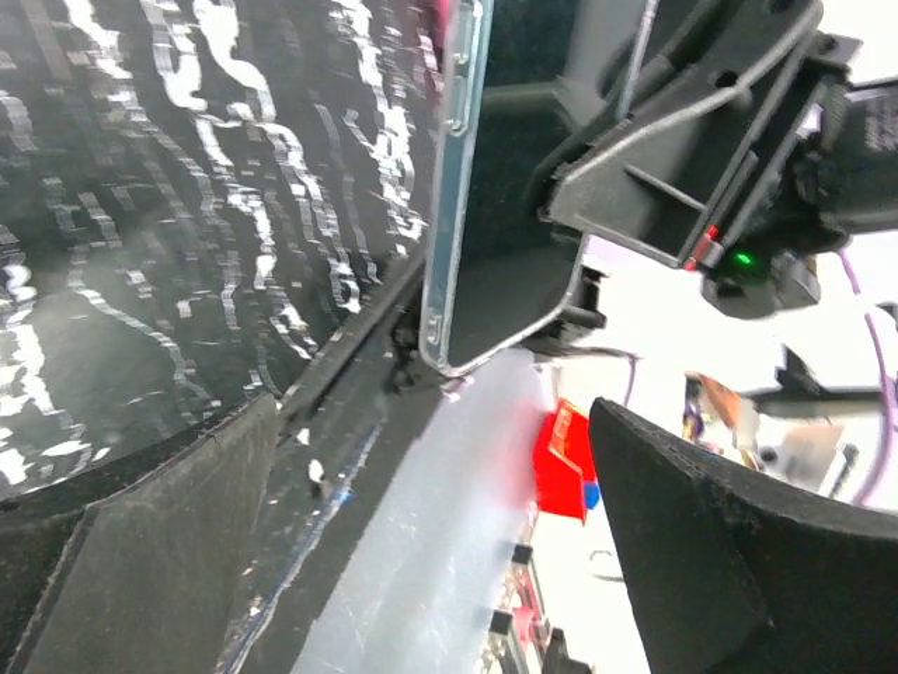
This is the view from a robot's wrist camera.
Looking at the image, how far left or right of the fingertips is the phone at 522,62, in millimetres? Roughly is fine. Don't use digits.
Right by twenty-two millimetres
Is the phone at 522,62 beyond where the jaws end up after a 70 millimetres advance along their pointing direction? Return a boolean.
False
